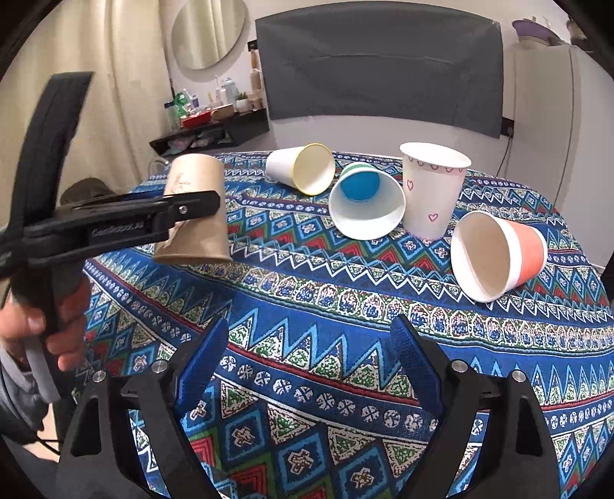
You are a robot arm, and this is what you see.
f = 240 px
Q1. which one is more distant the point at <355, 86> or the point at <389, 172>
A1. the point at <355, 86>

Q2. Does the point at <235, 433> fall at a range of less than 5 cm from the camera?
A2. no

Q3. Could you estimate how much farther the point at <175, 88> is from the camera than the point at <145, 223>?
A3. 97.2 cm

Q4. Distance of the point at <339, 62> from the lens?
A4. 79.0 cm

